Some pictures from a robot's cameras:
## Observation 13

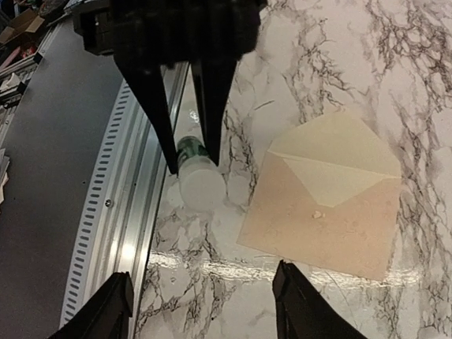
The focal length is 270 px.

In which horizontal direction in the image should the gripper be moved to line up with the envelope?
right
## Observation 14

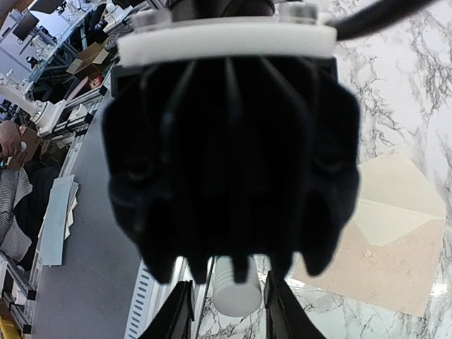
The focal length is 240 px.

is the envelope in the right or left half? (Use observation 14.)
right
